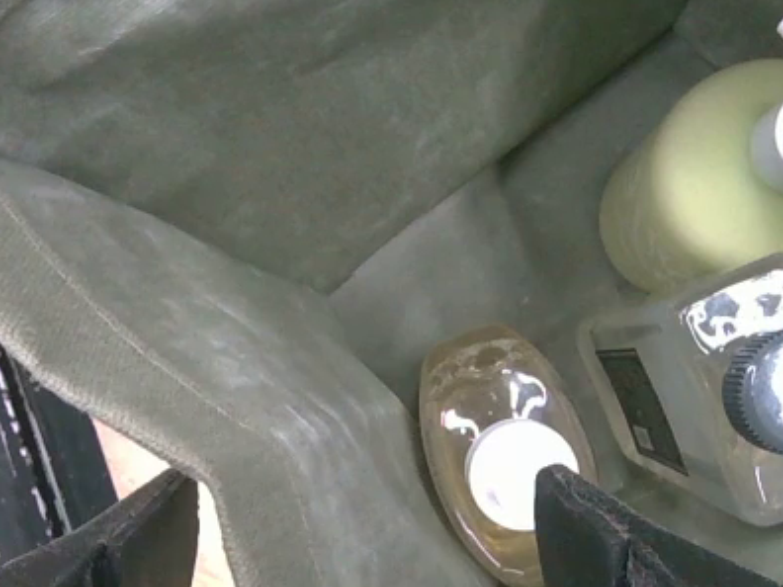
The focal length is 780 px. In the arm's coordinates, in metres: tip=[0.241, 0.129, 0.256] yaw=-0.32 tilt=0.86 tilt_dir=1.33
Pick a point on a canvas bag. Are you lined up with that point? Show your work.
Canvas bag: pixel (224, 161)
Where the gripper would land if it went straight down: (384, 454)
Offset right in the image ~ -0.055 m
Offset up in the image ~ 0.088 m
Image right, in the arm's axes = (cos(yaw), sin(yaw)) = (cos(-0.32), sin(-0.32)) = (0.949, -0.315)
Image up, in the arm's axes = (-sin(yaw), cos(yaw)) = (0.315, 0.949)
Move = offset right * image right + offset up * image up = -0.055 * (0.949, -0.315) + 0.088 * (0.315, 0.949) = (-0.024, 0.101) m
Goal = tip + move = (0.241, 0.129) + (-0.024, 0.101) = (0.217, 0.230) m
Length of the move = sqrt((-0.024)**2 + 0.101**2) = 0.104 m
Lined up (within 0.02 m)? 0.104 >= 0.02, so no
